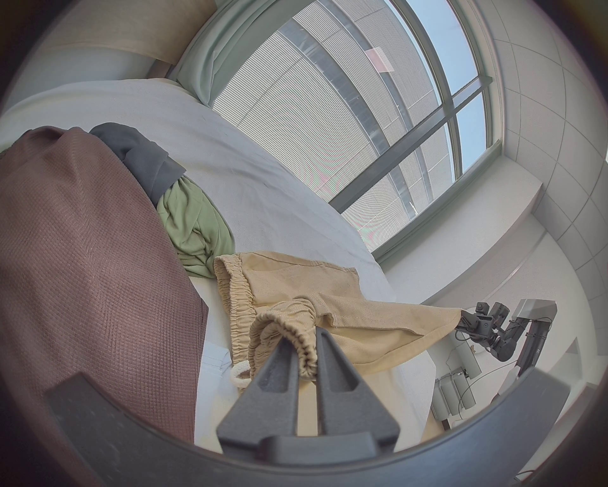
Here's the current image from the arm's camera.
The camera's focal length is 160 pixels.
What's the spatial distance between point (266, 175) and point (357, 149) in inches?
Answer:
approx. 40 inches
Does point (357, 149) lie beyond 40 inches of the camera?
Answer:
yes
Checking: how far is point (444, 266) from my camera right now in inches?
Answer:
approx. 60 inches
How far does point (185, 128) sit from point (173, 220) in inches?
Answer:
approx. 15 inches
Could you work out the distance between point (381, 282) and point (314, 138) in inches?
Answer:
approx. 43 inches
Estimate how far from the lens point (173, 220) is. Give it in inches.
Answer:
approx. 6 inches
Which of these two is further from the camera: point (185, 128), point (266, 175)?
Answer:
point (266, 175)
